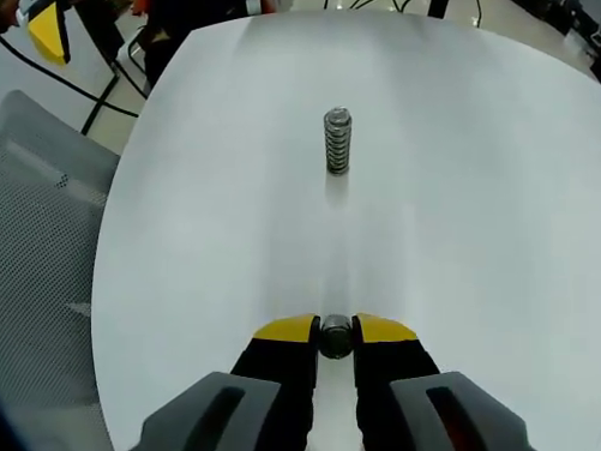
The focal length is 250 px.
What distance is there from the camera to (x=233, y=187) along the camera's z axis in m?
0.184

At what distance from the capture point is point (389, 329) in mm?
91

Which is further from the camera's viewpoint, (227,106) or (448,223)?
(227,106)

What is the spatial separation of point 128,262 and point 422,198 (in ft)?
0.779

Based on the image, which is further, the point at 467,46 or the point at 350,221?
the point at 467,46

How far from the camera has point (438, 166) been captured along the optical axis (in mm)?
169

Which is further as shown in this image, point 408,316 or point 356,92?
point 356,92

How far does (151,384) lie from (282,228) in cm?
16.5

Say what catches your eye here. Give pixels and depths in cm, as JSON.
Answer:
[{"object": "spring", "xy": [337, 150], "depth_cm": 14.7}, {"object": "metal pin", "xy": [335, 337], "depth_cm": 10.7}]

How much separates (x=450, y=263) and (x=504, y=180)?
9.3cm

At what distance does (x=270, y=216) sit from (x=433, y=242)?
11.3cm

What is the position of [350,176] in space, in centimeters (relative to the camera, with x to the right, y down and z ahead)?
(3.6, -3.4, 17.5)

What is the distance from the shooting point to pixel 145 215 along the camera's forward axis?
0.616 ft

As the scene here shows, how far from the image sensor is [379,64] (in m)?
0.212

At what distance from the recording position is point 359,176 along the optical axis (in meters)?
0.175

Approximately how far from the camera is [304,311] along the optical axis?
0.497 feet

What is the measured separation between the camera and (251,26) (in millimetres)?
265

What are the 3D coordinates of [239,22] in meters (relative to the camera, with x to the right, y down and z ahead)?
(-0.101, -0.292, 0.276)
